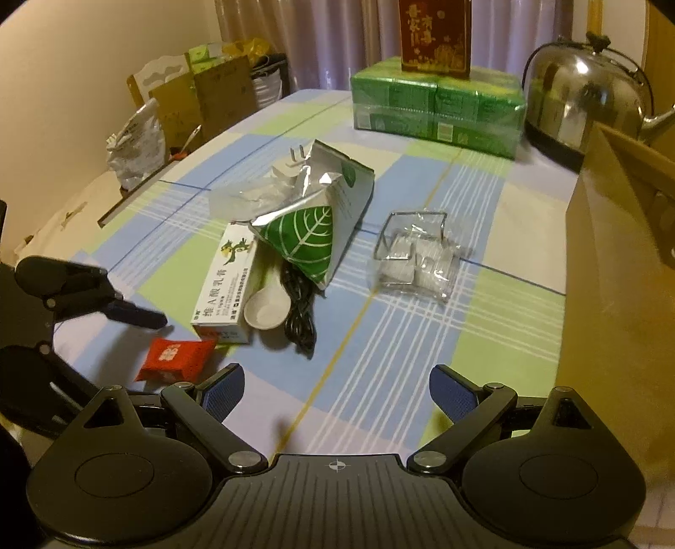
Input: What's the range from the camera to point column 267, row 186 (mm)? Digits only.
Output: 377
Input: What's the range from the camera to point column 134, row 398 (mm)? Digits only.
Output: 72
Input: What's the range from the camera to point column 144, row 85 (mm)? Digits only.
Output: 983
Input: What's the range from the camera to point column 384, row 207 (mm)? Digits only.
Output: 326
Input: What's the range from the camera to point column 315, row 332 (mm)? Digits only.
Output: 231
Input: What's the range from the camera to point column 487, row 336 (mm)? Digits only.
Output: 216
